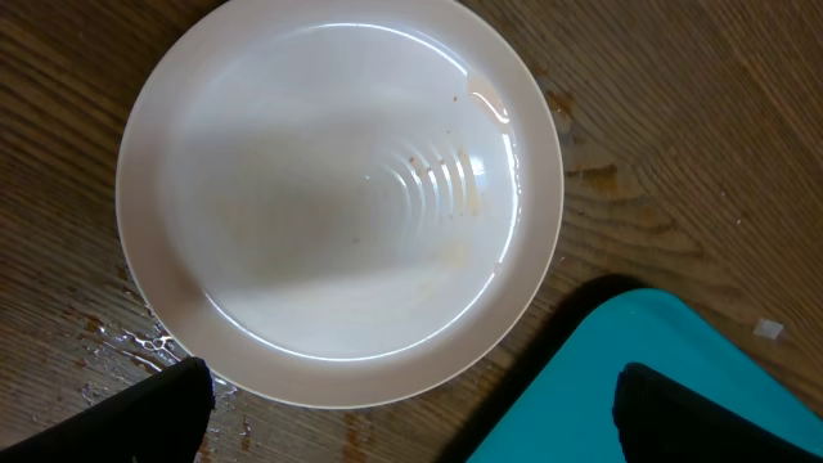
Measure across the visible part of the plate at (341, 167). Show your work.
Actual span ≈ 18.5 cm
Edge pixels: (117, 203), (561, 203)
Span in the image = 561 - 117 = 444 px
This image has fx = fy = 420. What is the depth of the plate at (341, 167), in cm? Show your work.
Depth = focal length · actual span / span in the image = 420 · 18.5 / 444 = 17.5 cm
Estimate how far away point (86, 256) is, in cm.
18.1
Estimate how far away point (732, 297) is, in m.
0.284
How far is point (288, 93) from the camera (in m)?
0.174
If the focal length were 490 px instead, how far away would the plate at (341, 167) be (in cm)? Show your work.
Depth = focal length · actual span / span in the image = 490 · 18.5 / 444 = 20.4 cm
